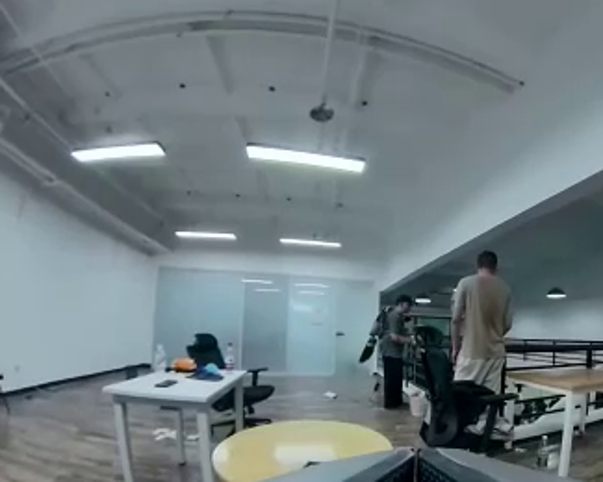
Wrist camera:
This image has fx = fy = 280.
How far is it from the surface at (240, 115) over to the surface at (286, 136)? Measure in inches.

~27.0 in.

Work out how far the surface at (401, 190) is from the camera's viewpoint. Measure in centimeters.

~503.8 cm.

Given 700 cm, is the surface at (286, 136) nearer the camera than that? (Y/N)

Y.

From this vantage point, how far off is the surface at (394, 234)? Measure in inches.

~233.2 in.

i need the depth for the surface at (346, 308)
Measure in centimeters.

~662.5 cm.

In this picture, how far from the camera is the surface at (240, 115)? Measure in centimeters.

~393.0 cm.

